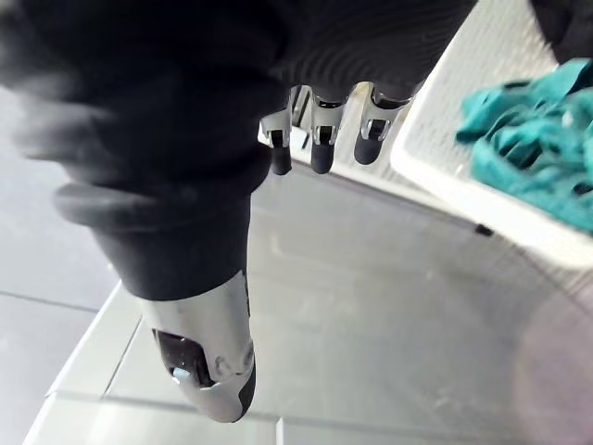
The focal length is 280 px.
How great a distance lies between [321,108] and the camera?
15.2 cm

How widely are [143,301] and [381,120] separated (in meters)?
0.134

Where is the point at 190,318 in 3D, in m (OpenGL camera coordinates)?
(-0.026, -0.022, -0.073)

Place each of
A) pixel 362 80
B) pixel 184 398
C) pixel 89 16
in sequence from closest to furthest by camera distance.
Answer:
pixel 89 16
pixel 362 80
pixel 184 398

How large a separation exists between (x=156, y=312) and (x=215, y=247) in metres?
0.026

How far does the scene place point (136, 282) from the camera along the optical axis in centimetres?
6.7

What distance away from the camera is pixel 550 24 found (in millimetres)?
274

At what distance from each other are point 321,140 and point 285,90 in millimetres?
118

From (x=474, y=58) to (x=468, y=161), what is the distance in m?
0.111

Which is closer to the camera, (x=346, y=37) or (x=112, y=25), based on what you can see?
(x=112, y=25)

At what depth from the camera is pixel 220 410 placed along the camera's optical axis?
9.7cm

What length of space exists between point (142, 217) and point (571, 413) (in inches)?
20.32

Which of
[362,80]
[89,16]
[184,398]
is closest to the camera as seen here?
[89,16]

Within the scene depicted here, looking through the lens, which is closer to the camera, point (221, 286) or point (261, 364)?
point (221, 286)

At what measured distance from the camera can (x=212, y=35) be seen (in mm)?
45

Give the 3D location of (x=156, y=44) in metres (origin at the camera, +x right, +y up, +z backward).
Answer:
(-0.020, 0.028, -0.042)

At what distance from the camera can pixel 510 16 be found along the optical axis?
0.962ft

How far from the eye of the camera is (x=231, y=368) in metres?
0.088

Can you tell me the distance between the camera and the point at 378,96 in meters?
0.119

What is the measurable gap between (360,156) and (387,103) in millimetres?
58

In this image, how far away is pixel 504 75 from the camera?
306 mm

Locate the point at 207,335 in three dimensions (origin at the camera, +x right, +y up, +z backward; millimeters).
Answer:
(-23, -28, -78)
